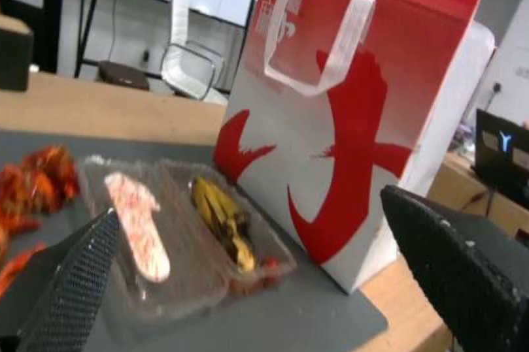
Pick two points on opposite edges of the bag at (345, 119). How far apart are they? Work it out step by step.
True size ≈ 29.9 cm
Opposite edges: (234, 85), (432, 147)
Size in the image = sqrt((432 - 234)^2 + (147 - 85)^2) = 207 px
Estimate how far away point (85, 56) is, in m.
2.566
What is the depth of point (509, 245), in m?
0.080
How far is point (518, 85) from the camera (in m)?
3.762
